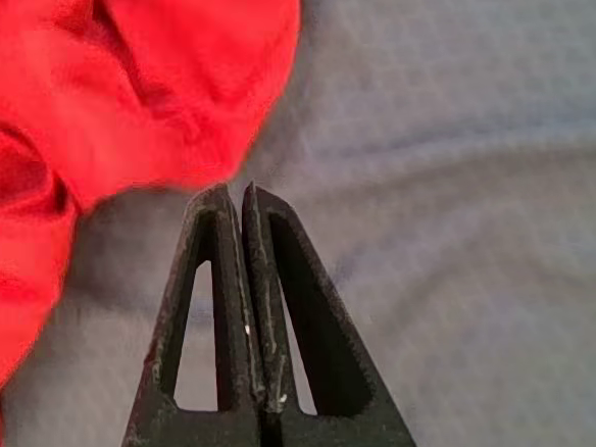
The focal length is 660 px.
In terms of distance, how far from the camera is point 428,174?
216 mm

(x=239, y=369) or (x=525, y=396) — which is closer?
(x=239, y=369)

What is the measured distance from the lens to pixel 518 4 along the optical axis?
21.4cm

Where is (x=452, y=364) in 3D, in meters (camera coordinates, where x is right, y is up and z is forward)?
(0.048, -0.045, 0.223)

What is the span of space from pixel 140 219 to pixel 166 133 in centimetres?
3.8

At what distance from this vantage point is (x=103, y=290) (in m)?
0.225

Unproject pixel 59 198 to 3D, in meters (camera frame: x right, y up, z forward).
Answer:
(-0.075, 0.008, 0.198)

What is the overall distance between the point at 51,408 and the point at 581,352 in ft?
0.584

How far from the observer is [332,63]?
21.6cm

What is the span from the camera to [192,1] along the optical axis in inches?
7.92

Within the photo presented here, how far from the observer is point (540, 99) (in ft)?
0.702

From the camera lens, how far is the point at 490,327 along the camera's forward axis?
0.727 ft

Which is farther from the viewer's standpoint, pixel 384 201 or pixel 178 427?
pixel 384 201

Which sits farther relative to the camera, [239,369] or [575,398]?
[575,398]

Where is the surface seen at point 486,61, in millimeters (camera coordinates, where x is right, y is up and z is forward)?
(57, 50, 214)

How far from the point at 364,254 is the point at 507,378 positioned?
0.059 metres

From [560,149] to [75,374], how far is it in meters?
0.175

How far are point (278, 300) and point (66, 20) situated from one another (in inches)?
5.50

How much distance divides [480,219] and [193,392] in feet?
0.361

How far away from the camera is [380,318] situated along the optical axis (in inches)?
8.68

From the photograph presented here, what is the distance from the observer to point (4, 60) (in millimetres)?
190
